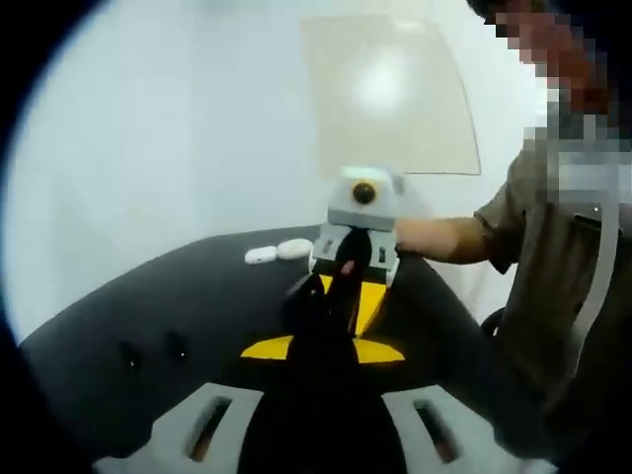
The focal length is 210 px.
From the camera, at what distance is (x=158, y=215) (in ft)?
1.737

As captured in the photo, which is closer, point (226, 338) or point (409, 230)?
point (226, 338)

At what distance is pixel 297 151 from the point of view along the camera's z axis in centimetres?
63.9

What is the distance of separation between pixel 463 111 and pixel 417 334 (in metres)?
0.829

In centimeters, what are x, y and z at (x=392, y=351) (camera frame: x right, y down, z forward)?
(3.3, 5.1, 8.6)

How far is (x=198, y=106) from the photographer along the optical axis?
0.594 m

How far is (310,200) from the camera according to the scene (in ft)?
2.238

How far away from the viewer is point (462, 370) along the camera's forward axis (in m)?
0.089

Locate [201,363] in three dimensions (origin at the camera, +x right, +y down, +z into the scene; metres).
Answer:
(-0.091, 0.090, 0.118)

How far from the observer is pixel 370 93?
56.1 cm

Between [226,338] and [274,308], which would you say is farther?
[274,308]

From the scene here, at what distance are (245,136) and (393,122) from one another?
0.511m

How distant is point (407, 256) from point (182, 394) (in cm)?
31.8

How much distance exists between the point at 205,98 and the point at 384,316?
0.928 m

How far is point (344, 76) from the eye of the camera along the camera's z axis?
21.65 inches

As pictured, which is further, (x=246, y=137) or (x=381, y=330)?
(x=246, y=137)

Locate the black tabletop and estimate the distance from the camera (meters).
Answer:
[149,296], 0.232 meters

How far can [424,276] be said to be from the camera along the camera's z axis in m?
0.226
